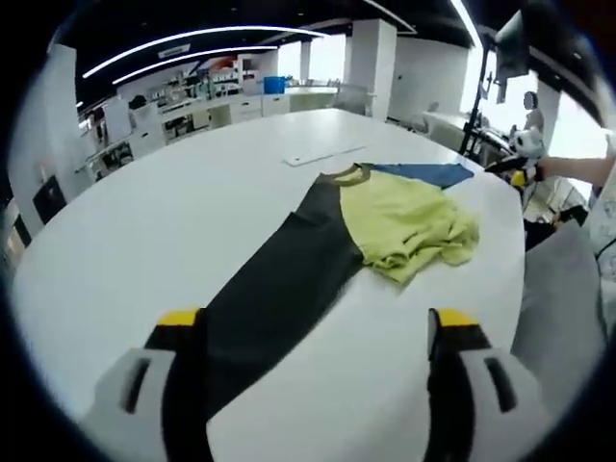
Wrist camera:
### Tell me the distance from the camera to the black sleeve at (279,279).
24.6 cm

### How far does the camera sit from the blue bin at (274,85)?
207.2 cm

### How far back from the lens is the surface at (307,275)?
25.2 cm

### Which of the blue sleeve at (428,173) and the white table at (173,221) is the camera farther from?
the blue sleeve

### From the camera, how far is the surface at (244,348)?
17.8 cm

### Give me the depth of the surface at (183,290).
22.5 cm

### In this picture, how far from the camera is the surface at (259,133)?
70.6 cm

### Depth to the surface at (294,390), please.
15.0 cm

